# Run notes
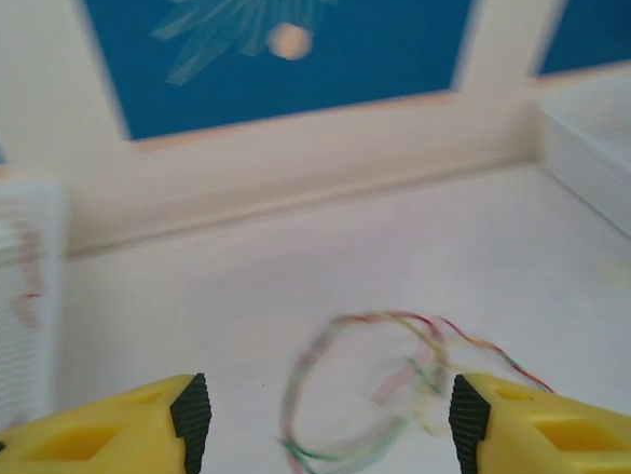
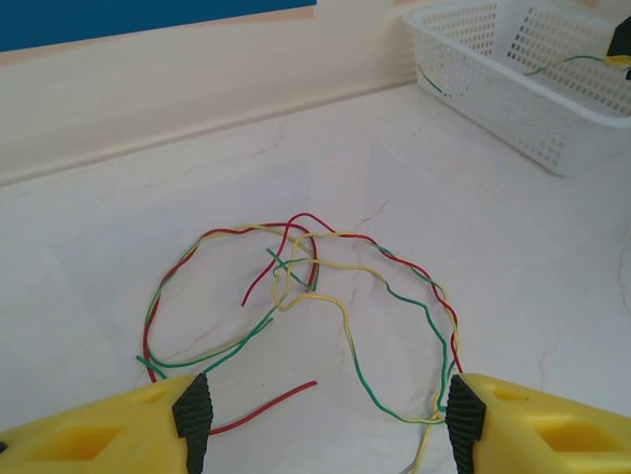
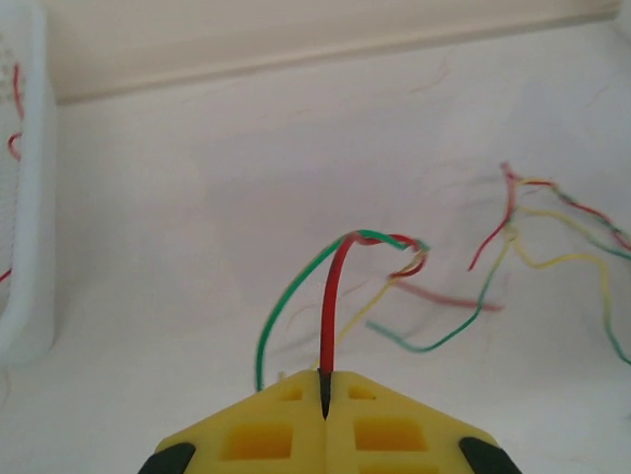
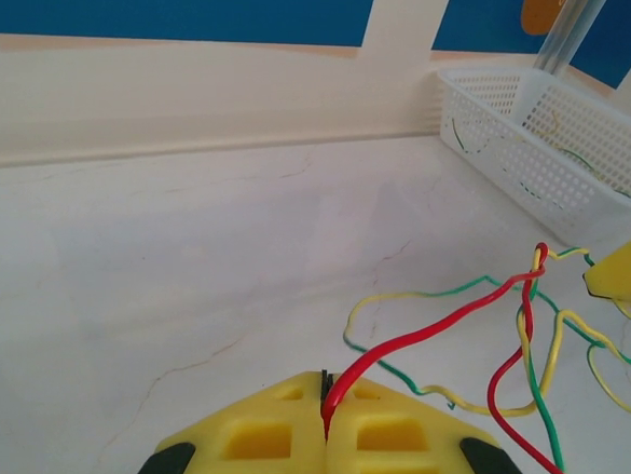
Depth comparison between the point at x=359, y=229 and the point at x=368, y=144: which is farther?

point at x=368, y=144

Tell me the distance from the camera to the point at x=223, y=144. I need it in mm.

577

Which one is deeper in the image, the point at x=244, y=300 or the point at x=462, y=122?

point at x=462, y=122

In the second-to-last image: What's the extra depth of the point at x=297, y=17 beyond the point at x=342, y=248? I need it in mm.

108

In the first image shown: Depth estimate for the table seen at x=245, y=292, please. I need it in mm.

483

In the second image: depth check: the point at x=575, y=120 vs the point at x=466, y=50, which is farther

point at x=466, y=50

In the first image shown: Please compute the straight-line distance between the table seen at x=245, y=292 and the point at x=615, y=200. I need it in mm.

481

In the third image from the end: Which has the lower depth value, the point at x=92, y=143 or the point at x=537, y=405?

point at x=537, y=405

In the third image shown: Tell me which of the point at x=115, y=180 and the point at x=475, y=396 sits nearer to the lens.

point at x=475, y=396

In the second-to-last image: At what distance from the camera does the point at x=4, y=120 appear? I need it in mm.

437

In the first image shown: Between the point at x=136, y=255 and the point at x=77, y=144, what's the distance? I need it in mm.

144

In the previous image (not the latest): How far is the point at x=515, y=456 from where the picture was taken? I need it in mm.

296

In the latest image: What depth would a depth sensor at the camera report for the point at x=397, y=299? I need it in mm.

419

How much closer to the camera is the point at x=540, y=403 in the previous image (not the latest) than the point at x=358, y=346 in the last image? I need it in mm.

56

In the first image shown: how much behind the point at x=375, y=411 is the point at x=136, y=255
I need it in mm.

130

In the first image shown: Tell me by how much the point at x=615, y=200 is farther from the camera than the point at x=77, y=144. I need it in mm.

85

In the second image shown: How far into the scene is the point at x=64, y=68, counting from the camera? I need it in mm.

455

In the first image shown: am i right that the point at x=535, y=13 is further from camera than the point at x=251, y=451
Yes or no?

yes

